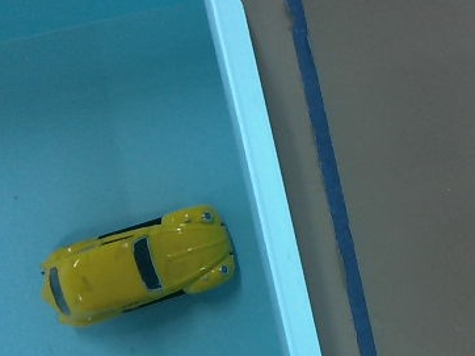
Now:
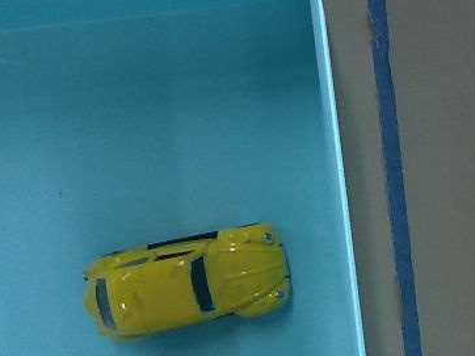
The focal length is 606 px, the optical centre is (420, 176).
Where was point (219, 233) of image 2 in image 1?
[163, 218]
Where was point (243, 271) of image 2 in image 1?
[185, 249]
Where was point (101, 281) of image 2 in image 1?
[53, 270]
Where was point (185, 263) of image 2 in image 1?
[129, 245]
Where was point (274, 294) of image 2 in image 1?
[218, 270]
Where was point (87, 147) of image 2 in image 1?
[36, 153]
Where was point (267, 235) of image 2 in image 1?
[205, 215]
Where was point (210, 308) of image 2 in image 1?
[156, 285]
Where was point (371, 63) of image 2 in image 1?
[293, 48]
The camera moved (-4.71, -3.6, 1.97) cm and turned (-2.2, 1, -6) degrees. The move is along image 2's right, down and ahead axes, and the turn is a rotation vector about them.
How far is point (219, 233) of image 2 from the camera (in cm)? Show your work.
In image 1: (163, 218)
Lens distortion: small
With the camera's turn undone = (163, 218) rotated by (2.2, -1, 6) degrees = (149, 167)
Disparity in x = 149 − 219 = -70 px
Pixels from centre = 149 − 420 = -271 px
Depth = (focal length × move right − pixels from centre × move ahead) / disparity = (606 × (-4.71) − (-271) × 1.97) / (-70) = (-2854.26 − (-533.87)) / (-70) = -2320.39 / (-70) = 33.1 cm
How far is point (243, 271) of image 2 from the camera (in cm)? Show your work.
In image 1: (185, 249)
Lens distortion: small
With the camera's turn undone = (185, 249) rotated by (2.2, -1, 6) degrees = (168, 200)
Disparity in x = 168 − 243 = -75 px
Pixels from centre = 168 − 420 = -252 px
Depth = (focal length × move right − pixels from centre × move ahead) / disparity = (606 × (-4.71) − (-252) × 1.97) / (-75) = (-2854.26 − (-496.44)) / (-75) = -2357.82 / (-75) = 31.4 cm
